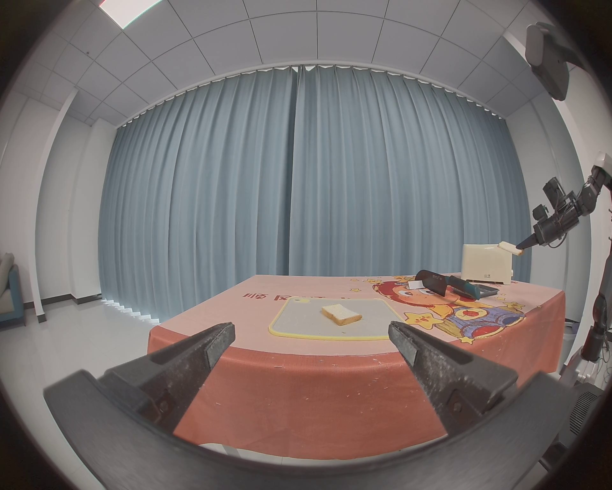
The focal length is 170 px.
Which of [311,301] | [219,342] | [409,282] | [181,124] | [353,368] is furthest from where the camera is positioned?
[181,124]

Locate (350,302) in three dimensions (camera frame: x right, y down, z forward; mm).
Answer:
(116, 148, 406)

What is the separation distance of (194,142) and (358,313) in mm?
1999

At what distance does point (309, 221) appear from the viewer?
4.137 ft

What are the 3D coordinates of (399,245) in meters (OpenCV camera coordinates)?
(0.754, 0.003, 1.213)

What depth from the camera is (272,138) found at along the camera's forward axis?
49.79 inches

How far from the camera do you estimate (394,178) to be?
1203mm

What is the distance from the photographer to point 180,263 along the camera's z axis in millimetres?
1339

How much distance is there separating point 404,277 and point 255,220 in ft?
3.50

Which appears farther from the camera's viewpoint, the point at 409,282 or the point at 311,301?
the point at 409,282

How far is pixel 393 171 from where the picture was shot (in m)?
1.20

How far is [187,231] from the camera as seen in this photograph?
1.33m

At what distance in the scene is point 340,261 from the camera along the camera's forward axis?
1236 mm

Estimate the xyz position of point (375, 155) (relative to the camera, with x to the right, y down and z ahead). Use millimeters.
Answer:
(594, -753, 1233)

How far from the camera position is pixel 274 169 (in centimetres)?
125.2

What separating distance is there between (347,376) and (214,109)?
2.19 metres

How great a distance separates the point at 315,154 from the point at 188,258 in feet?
4.75

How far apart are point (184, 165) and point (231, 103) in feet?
2.64

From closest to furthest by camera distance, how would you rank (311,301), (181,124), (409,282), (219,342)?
1. (219,342)
2. (311,301)
3. (409,282)
4. (181,124)

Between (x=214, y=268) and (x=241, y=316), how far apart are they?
1.19 meters

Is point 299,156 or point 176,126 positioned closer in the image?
point 299,156

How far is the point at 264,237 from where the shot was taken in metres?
1.26

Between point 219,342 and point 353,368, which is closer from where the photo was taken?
point 219,342
